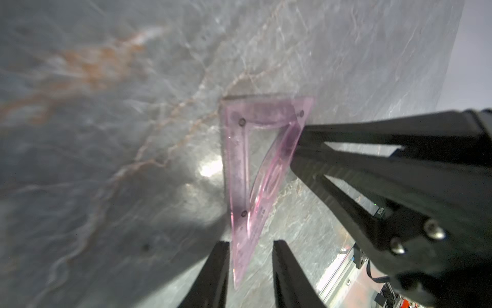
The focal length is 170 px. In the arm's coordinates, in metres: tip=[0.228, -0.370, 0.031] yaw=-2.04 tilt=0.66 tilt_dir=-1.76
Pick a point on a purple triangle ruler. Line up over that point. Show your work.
Purple triangle ruler: pixel (257, 113)
Where the gripper would land: (235, 236)
Gap right in the image ≈ 0.014 m
Gap up in the image ≈ 0.068 m
Image right, in the arm's axes = (cos(yaw), sin(yaw)) = (cos(-2.04), sin(-2.04)) = (-0.452, -0.892)
Image up, in the arm's axes = (-sin(yaw), cos(yaw)) = (0.892, -0.452)
Move = gap right * image right + gap up * image up = 0.014 * (-0.452, -0.892) + 0.068 * (0.892, -0.452) = (0.054, -0.043) m
Goal = tip + move = (0.228, -0.370) + (0.054, -0.043) = (0.282, -0.413) m
Length of the move = sqrt(0.054^2 + (-0.043)^2) = 0.069 m
Lined up before the move (within 0.02 m)? 0.069 >= 0.02, so no
